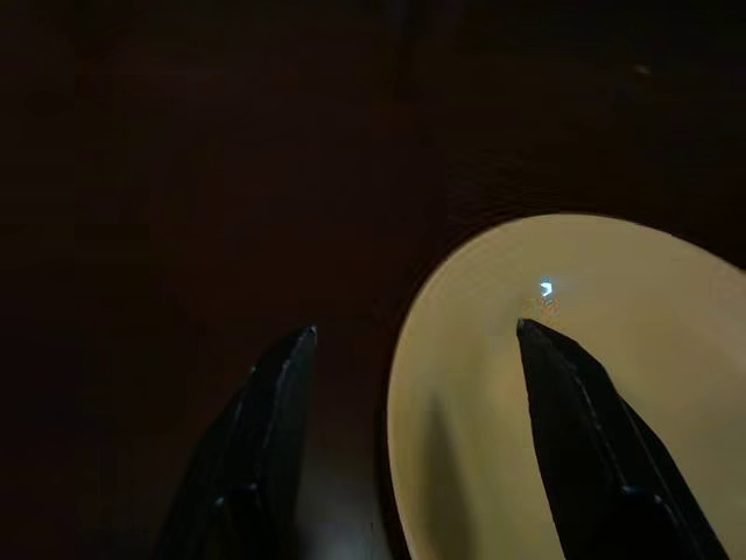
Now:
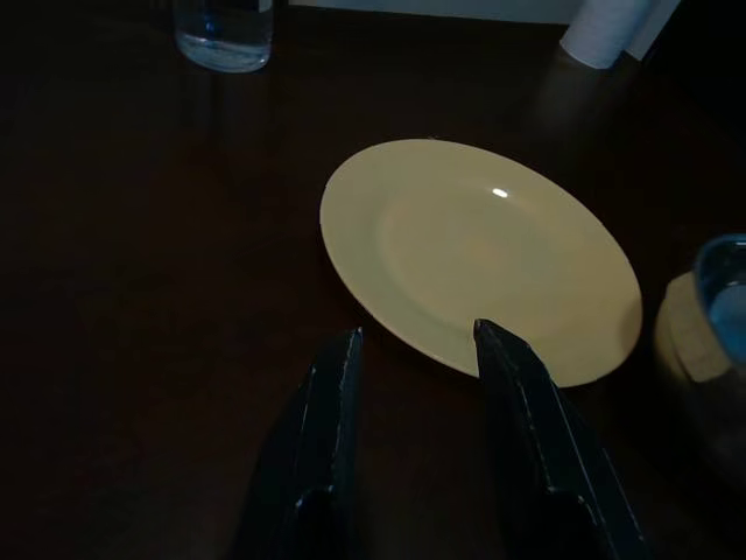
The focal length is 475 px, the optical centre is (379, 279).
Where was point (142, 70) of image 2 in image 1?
out of view
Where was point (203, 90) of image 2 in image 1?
out of view
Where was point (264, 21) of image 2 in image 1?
out of view
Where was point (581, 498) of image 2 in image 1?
on the gripper
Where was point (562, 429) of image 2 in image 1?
on the gripper
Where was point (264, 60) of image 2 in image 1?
out of view
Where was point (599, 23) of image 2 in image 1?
out of view
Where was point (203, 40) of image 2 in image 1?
out of view
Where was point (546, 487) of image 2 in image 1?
on the gripper
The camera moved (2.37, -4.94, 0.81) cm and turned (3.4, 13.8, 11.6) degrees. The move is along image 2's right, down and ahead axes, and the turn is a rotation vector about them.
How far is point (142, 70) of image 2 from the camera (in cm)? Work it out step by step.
In image 1: out of view, so can't triangulate
Depth by eye: about 33.5 cm
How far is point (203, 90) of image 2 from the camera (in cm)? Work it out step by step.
In image 1: out of view, so can't triangulate
Depth by eye: about 33.6 cm
